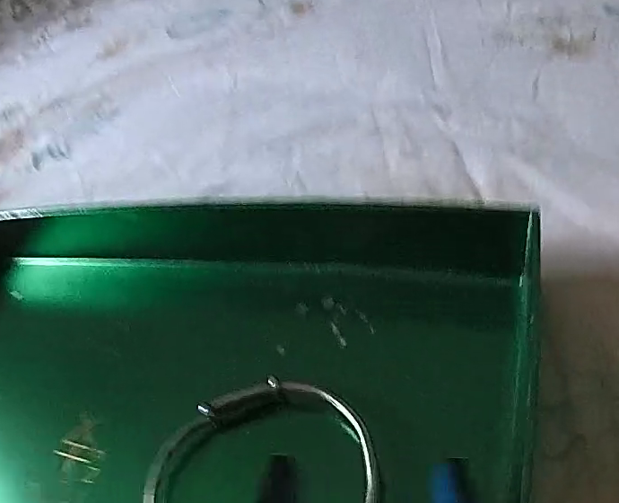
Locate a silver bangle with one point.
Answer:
(363, 445)

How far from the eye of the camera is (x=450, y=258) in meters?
0.189

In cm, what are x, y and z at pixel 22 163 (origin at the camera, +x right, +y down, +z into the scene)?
(-22.1, -7.4, 38.4)

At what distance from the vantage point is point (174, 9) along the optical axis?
2.031ft

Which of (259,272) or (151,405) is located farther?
(259,272)

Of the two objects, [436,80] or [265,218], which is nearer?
[265,218]

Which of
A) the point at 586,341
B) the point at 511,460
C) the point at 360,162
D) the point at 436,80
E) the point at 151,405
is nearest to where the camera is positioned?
the point at 511,460

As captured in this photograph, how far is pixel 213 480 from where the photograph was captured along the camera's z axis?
157 millimetres

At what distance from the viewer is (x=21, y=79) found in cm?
61.5

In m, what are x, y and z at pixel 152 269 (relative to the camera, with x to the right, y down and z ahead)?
(-0.069, 0.006, 0.237)

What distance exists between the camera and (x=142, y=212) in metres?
0.221

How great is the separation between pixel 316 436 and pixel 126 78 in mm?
398

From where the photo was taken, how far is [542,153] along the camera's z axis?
0.769ft

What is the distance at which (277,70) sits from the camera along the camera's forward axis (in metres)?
0.372

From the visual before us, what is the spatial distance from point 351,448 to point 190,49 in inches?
16.08

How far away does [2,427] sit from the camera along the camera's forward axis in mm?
194

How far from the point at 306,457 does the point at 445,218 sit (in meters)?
0.089

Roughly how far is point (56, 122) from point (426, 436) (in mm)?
406
